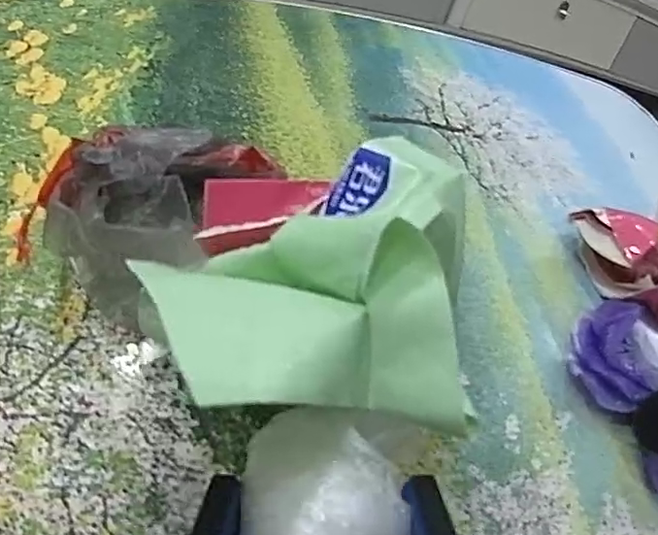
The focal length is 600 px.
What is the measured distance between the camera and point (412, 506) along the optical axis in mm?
103

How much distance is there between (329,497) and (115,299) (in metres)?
0.089

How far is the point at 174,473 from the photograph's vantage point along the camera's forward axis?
0.128 m

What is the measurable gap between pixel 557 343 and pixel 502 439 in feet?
0.166

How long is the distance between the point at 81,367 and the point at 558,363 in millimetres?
147

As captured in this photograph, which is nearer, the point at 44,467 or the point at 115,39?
the point at 44,467

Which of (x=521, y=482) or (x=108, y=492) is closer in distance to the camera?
(x=108, y=492)

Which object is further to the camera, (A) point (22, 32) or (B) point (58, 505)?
(A) point (22, 32)

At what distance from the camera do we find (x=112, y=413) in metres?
0.134

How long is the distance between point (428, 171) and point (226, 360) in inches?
2.94

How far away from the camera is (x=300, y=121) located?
24.7cm

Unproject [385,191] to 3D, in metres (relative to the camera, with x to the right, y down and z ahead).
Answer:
(0.013, -0.017, 0.135)

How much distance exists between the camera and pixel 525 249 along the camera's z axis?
226 mm

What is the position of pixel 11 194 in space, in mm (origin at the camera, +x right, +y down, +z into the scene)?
(-105, -26, 177)

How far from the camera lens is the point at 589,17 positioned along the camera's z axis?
4.825 feet

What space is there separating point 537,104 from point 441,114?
3.48 inches

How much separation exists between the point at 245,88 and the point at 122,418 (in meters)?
0.169

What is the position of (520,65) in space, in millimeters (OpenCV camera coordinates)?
(130, -141, 379)

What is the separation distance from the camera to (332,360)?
0.103 meters

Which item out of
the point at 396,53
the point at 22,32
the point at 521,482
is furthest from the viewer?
the point at 396,53

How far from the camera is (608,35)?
60.24 inches

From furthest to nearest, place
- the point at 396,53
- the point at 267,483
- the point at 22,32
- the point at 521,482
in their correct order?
1. the point at 396,53
2. the point at 22,32
3. the point at 521,482
4. the point at 267,483

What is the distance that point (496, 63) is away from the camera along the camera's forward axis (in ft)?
1.204
